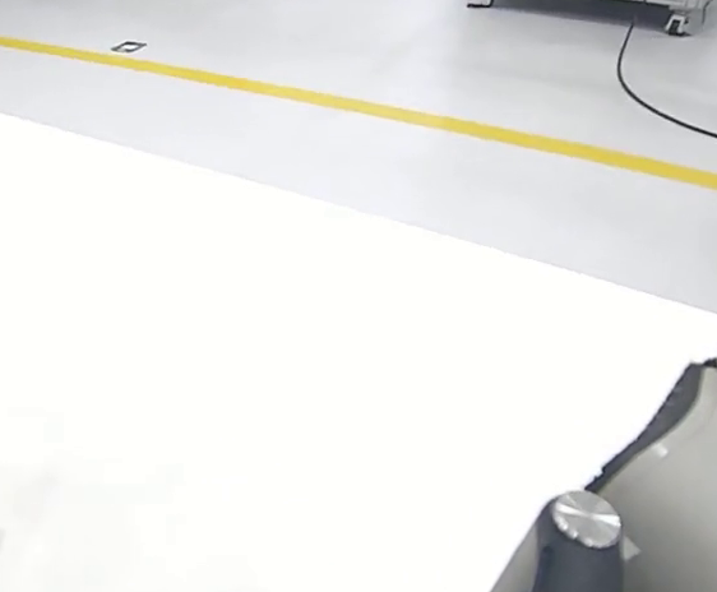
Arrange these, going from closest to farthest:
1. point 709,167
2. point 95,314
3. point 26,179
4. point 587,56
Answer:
point 95,314 → point 26,179 → point 709,167 → point 587,56

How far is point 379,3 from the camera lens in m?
3.051

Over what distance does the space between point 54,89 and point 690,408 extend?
103.30 inches

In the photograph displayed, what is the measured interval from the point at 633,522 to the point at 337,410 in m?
0.247

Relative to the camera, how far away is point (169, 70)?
2.392m

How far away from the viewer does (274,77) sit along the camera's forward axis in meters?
2.346

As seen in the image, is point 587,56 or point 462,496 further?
point 587,56

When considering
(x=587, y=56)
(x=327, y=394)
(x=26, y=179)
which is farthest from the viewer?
(x=587, y=56)

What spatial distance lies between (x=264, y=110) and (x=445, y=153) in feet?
2.180

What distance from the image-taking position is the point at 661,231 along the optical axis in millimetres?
1593

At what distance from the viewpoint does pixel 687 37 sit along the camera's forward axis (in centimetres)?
267.2

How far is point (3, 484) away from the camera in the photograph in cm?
27.3

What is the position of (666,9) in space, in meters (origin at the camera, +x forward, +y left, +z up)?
(2.856, -1.307, 1.230)

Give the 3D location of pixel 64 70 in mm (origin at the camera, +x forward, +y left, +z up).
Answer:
(2405, 1217, 928)

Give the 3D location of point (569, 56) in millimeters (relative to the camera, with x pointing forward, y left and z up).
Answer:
(2495, -781, 907)

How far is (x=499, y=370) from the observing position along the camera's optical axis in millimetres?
348

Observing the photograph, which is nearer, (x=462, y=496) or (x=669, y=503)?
(x=669, y=503)

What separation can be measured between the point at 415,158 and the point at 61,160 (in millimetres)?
1448

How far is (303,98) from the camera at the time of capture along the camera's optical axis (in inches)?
86.10

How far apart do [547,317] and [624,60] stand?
2.446 meters

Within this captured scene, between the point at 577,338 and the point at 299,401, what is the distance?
0.541 ft

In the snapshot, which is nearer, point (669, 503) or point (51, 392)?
point (669, 503)

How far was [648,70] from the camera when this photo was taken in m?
2.402
